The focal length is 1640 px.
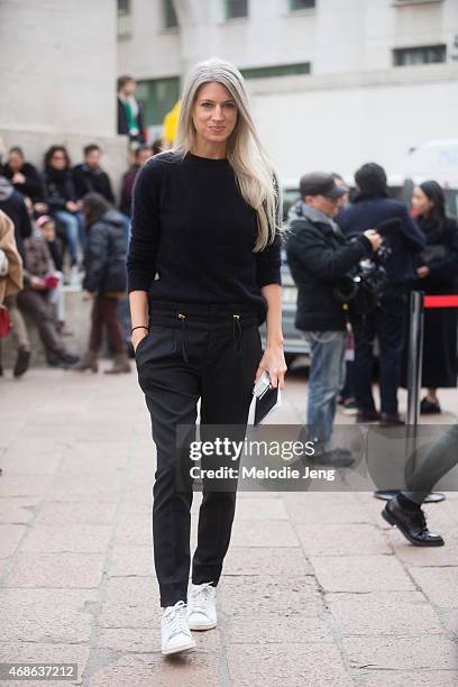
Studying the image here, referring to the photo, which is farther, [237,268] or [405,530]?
[405,530]

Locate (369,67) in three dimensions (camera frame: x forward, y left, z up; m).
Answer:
(21.41, -1.84, 3.59)

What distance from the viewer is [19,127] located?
716 inches

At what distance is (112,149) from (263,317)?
46.8ft

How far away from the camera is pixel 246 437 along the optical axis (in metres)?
5.55

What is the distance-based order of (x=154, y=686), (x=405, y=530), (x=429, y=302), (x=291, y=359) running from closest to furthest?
(x=154, y=686)
(x=405, y=530)
(x=429, y=302)
(x=291, y=359)

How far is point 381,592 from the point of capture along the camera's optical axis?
20.7ft

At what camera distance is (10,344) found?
1543cm

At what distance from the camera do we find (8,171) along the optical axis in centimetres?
1762

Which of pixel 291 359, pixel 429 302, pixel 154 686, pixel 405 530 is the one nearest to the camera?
pixel 154 686

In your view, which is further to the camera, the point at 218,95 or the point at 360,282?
the point at 360,282

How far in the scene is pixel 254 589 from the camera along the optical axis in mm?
6332

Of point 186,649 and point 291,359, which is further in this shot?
point 291,359

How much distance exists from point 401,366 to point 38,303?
4.61 meters

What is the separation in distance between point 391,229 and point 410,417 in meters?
2.47

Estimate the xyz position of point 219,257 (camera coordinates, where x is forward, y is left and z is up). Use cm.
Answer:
(535, 3, 28)

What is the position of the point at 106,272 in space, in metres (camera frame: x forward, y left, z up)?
(14.87, 1.11, 0.65)

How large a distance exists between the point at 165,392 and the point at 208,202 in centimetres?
63

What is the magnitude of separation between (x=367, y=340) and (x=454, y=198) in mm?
3105

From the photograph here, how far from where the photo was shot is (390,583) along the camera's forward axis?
646 cm

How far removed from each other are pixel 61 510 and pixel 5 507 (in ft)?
0.94

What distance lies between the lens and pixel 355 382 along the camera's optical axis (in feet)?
38.2

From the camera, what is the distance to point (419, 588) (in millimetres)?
6354
